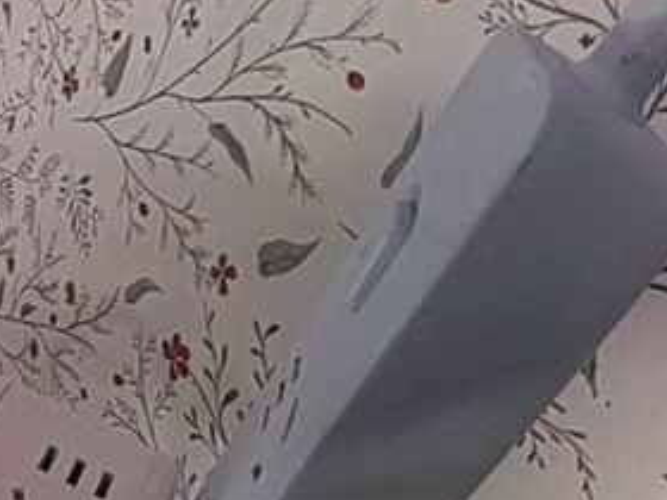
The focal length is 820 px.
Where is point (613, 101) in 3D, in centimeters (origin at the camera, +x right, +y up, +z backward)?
(3.4, 1.8, -9.5)

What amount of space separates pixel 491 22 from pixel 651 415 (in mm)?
113

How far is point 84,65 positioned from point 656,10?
340 millimetres

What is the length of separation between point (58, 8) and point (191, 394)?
0.233 meters

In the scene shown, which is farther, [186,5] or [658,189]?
[186,5]

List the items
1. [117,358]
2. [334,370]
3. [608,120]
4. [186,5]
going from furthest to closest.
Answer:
[117,358] → [186,5] → [334,370] → [608,120]

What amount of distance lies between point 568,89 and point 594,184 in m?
0.012

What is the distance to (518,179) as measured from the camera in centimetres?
9.3

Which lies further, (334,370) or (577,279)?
(334,370)

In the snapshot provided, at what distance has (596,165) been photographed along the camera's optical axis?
3.59 inches

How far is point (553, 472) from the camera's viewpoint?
0.199 metres

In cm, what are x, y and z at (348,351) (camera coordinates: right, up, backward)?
(0.2, -1.4, -11.6)

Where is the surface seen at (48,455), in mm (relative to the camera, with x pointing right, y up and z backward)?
(-58, -42, -156)

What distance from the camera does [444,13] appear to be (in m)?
0.226

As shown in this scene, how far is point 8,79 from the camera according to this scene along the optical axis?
1.514ft

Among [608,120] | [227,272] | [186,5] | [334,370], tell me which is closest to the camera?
[608,120]

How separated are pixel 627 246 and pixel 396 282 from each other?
0.104 feet

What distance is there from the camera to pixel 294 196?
270mm

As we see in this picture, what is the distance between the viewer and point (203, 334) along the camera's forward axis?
30.7cm

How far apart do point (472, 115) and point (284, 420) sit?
0.192 ft

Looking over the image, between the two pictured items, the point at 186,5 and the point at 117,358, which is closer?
the point at 186,5

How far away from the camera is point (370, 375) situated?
107 mm

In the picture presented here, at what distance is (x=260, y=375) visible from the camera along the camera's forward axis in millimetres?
282
